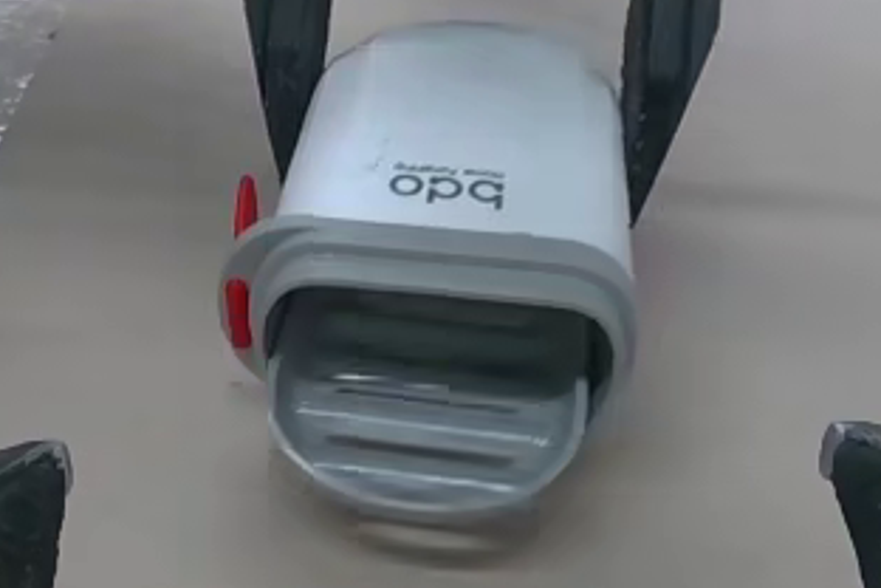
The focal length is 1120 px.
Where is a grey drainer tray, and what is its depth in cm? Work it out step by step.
Pixel: (424, 408)
Endpoints: (272, 396), (584, 422)
Span in pixels = √((584 − 272)² + (422 − 396)²) = 313 px
Actual span ≈ 5.4 cm
Distance from the camera = focal length × actual span / span in pixels = 1120 × 5.4 / 313 = 19.3 cm
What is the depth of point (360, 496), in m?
0.191
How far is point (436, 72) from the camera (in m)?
0.221
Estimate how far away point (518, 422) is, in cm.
19.1
